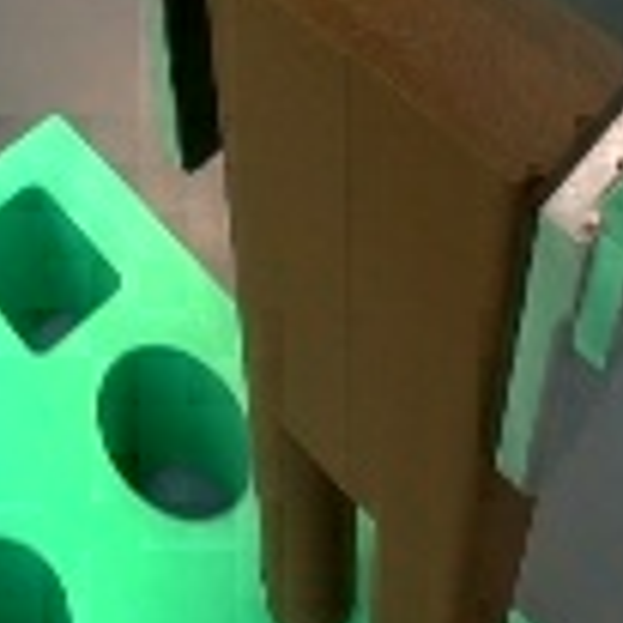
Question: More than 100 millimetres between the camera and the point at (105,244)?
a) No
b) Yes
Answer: b) Yes

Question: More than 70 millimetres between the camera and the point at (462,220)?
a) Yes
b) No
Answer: a) Yes

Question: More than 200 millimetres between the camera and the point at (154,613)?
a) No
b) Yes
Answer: b) Yes

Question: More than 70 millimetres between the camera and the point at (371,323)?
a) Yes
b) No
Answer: a) Yes

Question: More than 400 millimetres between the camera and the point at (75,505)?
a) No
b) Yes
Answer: a) No

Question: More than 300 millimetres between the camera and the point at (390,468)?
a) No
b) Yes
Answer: a) No

